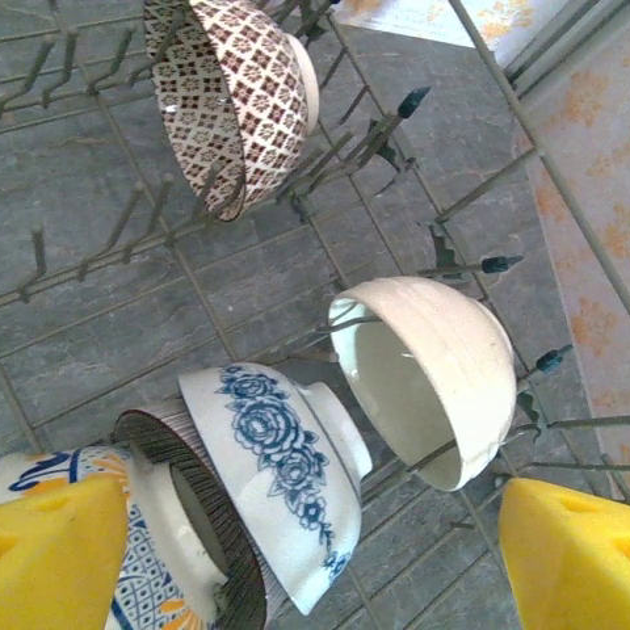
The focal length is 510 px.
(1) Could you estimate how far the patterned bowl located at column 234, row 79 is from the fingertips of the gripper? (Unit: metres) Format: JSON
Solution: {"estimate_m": 0.179}
